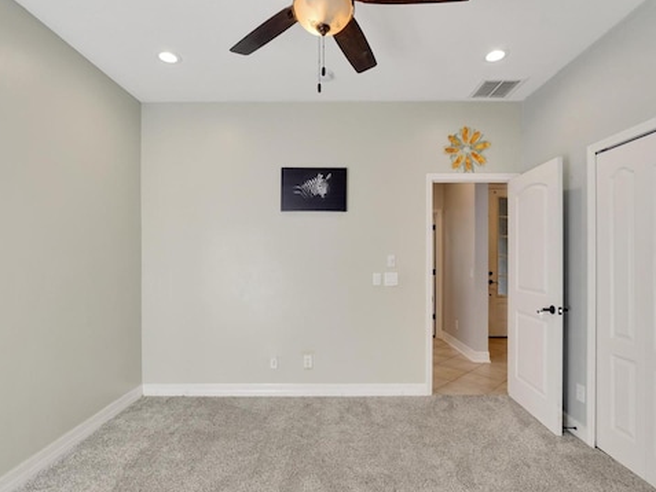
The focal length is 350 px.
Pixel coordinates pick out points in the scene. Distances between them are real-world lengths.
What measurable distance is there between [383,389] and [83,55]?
3.63 meters

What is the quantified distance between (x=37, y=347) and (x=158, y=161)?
71.2 inches

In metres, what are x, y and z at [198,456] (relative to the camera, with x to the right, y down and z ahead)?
(-0.84, 1.38, 2.39)

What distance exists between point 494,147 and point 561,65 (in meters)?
0.84

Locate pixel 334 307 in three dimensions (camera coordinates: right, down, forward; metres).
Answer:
(0.07, 0.57, 3.34)

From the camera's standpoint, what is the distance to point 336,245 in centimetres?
334

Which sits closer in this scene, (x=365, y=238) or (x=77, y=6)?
(x=77, y=6)

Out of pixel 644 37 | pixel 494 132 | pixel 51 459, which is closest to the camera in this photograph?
pixel 644 37

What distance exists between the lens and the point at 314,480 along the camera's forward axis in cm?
214

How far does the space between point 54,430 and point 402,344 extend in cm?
266

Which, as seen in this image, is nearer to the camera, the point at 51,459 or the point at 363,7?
the point at 363,7

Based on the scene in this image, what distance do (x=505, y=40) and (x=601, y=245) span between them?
1504 mm

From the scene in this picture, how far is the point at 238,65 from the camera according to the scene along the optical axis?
8.66 feet

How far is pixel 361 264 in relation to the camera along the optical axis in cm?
334

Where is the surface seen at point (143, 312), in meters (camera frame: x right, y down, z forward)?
(-1.71, 0.62, 3.37)

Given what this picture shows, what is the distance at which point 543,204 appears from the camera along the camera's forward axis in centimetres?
267

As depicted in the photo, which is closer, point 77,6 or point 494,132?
point 77,6

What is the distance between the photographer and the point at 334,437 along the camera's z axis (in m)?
2.61

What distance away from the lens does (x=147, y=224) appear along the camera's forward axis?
11.0 feet

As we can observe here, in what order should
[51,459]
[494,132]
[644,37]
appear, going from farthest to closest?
[494,132] > [51,459] > [644,37]

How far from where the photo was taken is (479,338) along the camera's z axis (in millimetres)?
4358

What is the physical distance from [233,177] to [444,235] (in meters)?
3.40

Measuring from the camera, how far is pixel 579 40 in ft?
7.42
